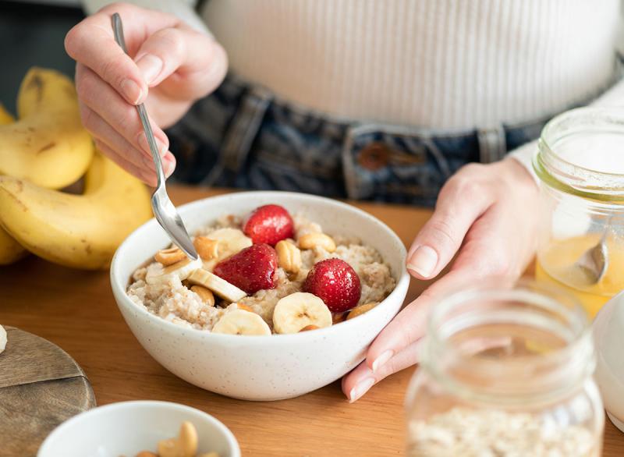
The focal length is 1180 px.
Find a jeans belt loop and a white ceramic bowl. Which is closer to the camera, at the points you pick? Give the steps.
Jeans belt loop: at (244, 128), depth: about 80.4 cm
White ceramic bowl: at (272, 351), depth: about 53.7 cm
Depths: 53.7 < 80.4
Closer to the camera: white ceramic bowl
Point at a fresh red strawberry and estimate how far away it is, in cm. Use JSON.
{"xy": [250, 268], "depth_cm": 58.6}
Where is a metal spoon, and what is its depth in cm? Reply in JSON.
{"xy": [160, 193], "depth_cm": 61.4}
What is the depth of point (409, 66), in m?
0.764
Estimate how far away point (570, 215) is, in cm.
61.7
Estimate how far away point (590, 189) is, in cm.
59.2
